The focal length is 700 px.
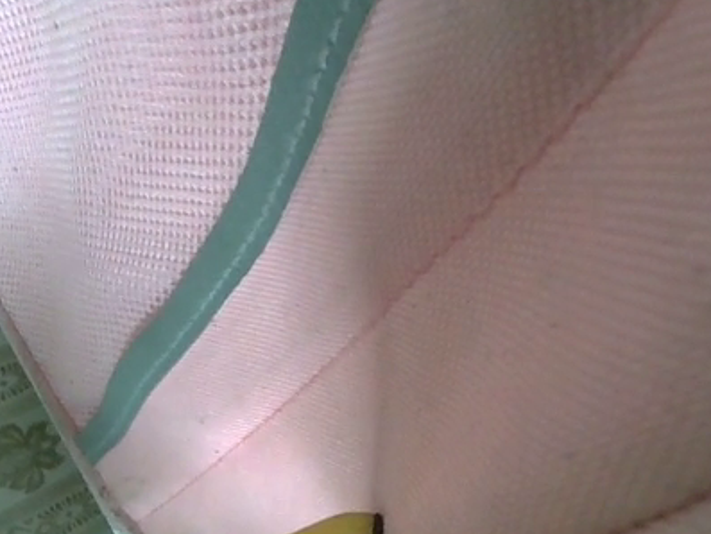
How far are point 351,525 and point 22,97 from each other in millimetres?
116

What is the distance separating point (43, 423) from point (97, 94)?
65.3 centimetres

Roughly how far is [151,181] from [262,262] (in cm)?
2.8

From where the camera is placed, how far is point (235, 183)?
0.111 meters

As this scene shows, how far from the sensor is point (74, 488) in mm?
700

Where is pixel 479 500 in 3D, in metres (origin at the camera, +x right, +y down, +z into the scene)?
(0.013, 0.024, 0.071)

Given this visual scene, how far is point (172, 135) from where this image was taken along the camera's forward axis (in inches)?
4.59

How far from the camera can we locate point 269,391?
0.410 feet

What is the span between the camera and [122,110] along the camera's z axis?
123 mm

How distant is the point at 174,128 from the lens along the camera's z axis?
11.6cm

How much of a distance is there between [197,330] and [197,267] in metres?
0.014

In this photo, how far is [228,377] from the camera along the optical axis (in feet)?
0.437

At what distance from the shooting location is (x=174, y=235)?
127 millimetres

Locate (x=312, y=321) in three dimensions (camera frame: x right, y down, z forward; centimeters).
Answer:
(-0.7, 0.9, 11.0)

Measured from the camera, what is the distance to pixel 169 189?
0.123 metres

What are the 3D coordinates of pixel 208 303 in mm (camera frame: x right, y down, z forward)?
(-26, 7, 128)

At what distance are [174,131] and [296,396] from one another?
0.157ft
